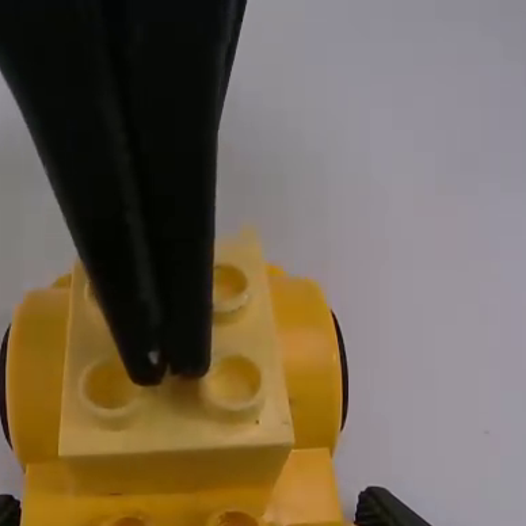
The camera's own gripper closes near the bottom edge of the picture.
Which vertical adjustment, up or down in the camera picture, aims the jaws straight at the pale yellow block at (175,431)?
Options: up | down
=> up
